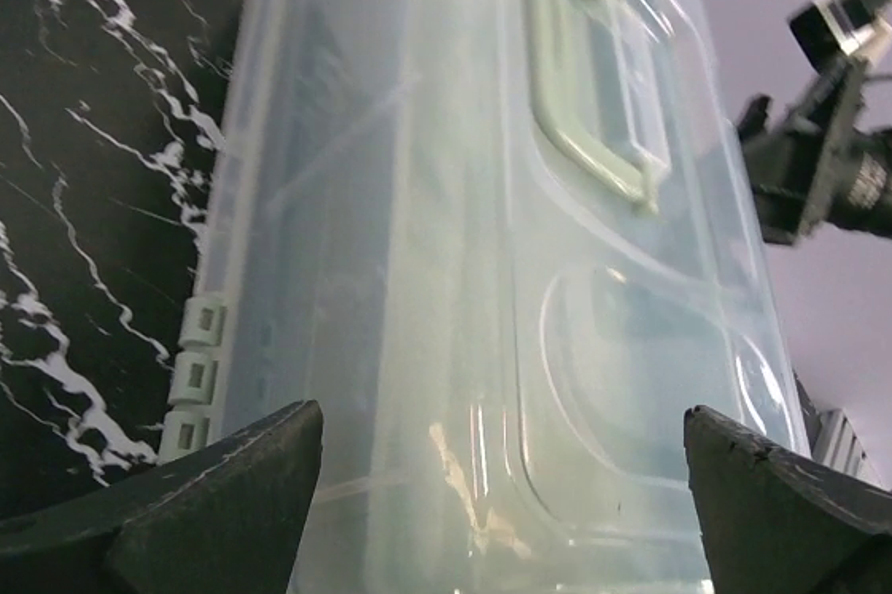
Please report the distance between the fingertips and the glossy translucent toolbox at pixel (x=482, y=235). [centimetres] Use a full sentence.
The Euclidean distance from the gripper fingertips to the glossy translucent toolbox at pixel (x=482, y=235) is 6.0 centimetres.
